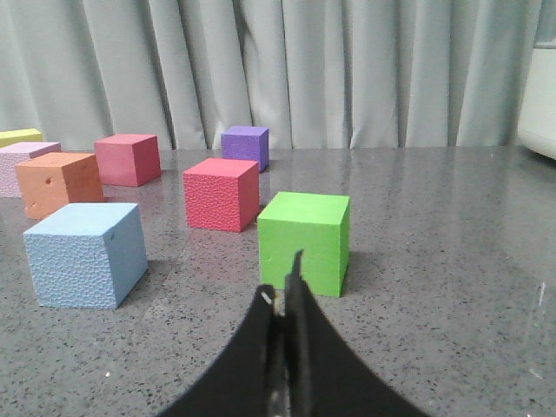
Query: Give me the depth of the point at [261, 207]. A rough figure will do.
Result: It's about 51 centimetres away.
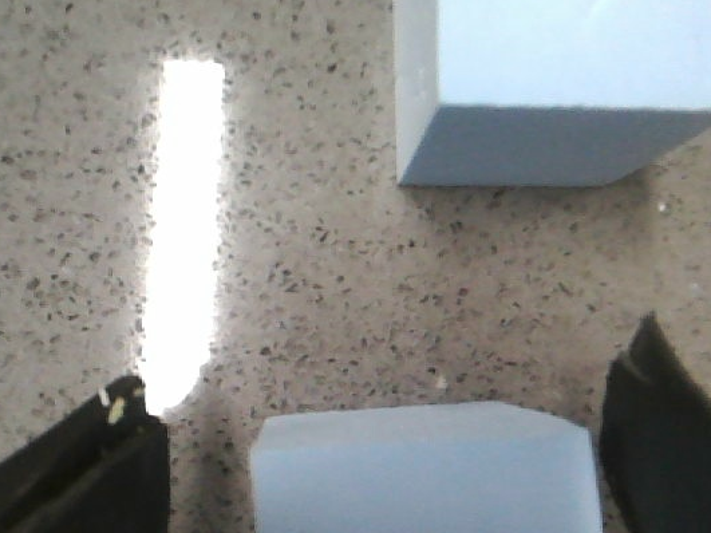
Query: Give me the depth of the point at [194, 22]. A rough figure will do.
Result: It's about 18 centimetres away.
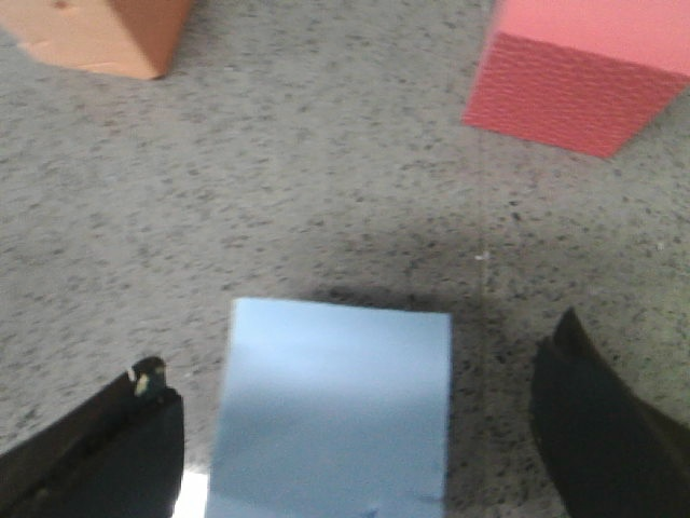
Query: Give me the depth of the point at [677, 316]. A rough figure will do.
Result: It's about 20 centimetres away.
